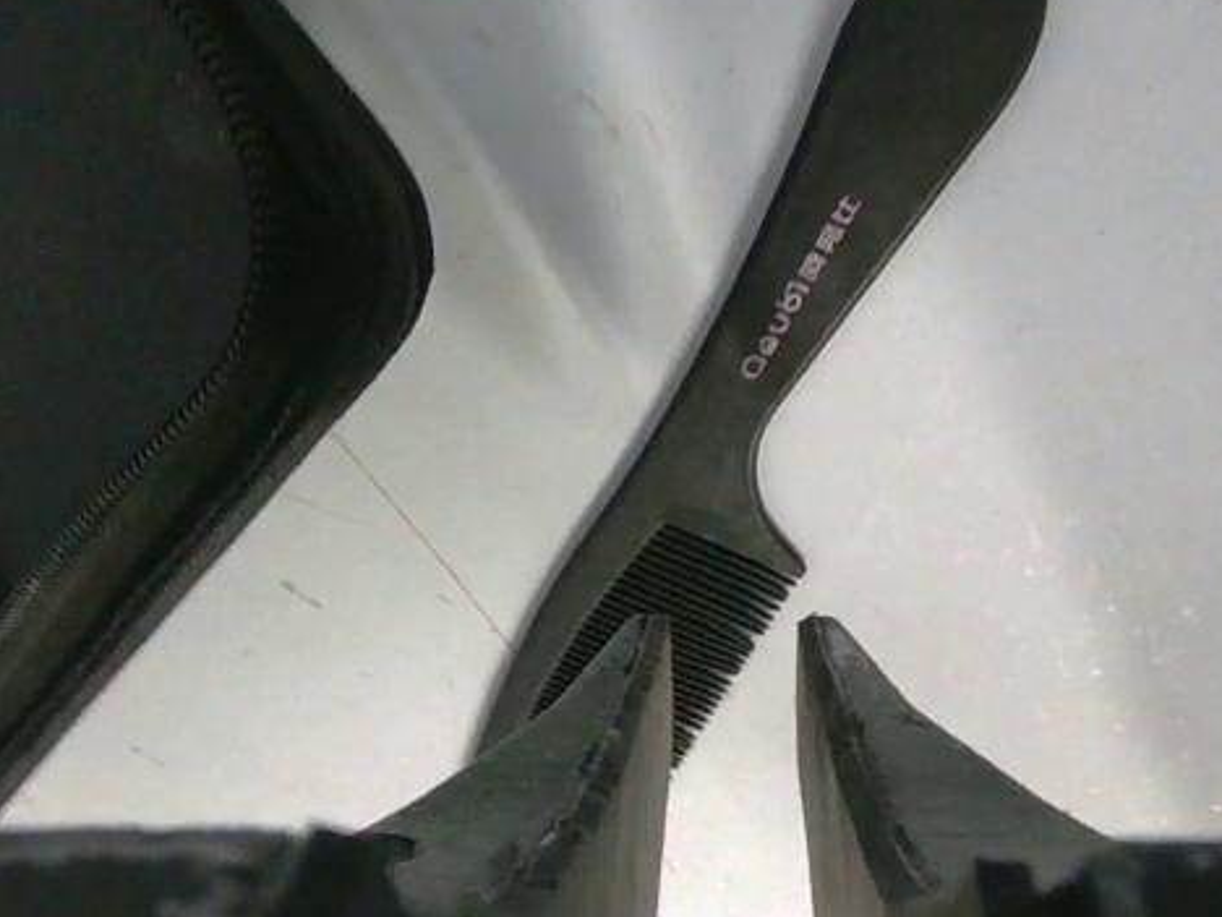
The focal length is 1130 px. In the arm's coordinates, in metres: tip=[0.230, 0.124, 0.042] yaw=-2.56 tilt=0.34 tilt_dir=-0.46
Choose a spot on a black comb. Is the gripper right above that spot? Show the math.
Black comb: at (677, 557)
Going straight down, the gripper lands at: (771, 508)
Error right in the image ≈ -0.015 m
Error up in the image ≈ -0.010 m
Image right, in the arm's axes = (cos(yaw), sin(yaw)) = (cos(-2.56), sin(-2.56)) = (-0.836, -0.549)
Image up, in the arm's axes = (-sin(yaw), cos(yaw)) = (0.549, -0.836)
Move = error right · image right + error up · image up = -0.015 · (-0.836, -0.549) + (-0.010) · (0.549, -0.836) = (0.007, 0.017) m
Target = tip + move = (0.230, 0.124) + (0.007, 0.017) = (0.237, 0.141) m
Distance to move = √(0.007² + 0.017²) = 0.018 m
Lined up (within 0.02 m)? 0.018 < 0.02, so yes
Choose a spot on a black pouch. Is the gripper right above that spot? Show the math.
Black pouch: at (24, 231)
Going straight down, the gripper lands at: (771, 508)
Error right in the image ≈ -0.088 m
Error up in the image ≈ 0.050 m
Image right, in the arm's axes = (cos(yaw), sin(yaw)) = (cos(-2.56), sin(-2.56)) = (-0.836, -0.549)
Image up, in the arm's axes = (-sin(yaw), cos(yaw)) = (0.549, -0.836)
Move = error right · image right + error up · image up = -0.088 · (-0.836, -0.549) + 0.050 · (0.549, -0.836) = (0.101, 0.007) m
Target = tip + move = (0.230, 0.124) + (0.101, 0.007) = (0.331, 0.131) m
Distance to move = √(0.101² + 0.007²) = 0.101 m
Lined up (within 0.02 m)? 0.101 ≥ 0.02, so no
